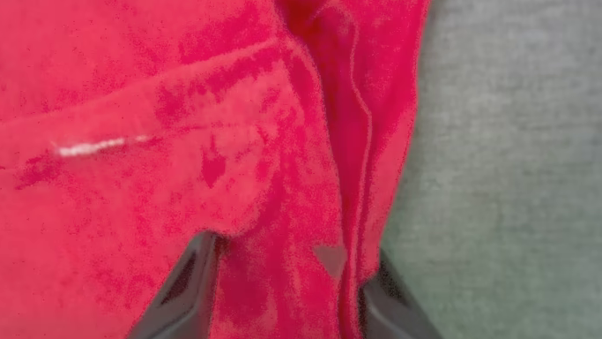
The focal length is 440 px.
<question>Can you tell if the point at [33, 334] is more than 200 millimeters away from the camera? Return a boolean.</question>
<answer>false</answer>
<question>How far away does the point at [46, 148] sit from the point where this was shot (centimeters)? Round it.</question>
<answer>The depth is 12 centimeters.</answer>
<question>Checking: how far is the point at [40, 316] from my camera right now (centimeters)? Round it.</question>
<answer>Around 12 centimeters.</answer>
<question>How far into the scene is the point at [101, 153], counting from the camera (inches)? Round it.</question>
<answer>About 5 inches.</answer>
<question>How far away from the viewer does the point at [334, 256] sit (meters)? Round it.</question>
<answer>Close to 0.10 meters.</answer>
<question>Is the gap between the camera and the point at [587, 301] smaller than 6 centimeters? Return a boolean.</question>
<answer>false</answer>
